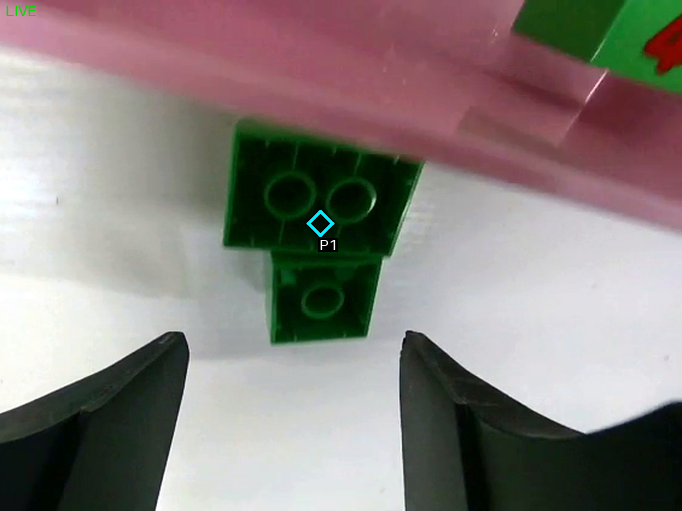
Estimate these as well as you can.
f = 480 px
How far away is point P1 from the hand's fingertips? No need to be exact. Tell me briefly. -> It measures 4 cm.
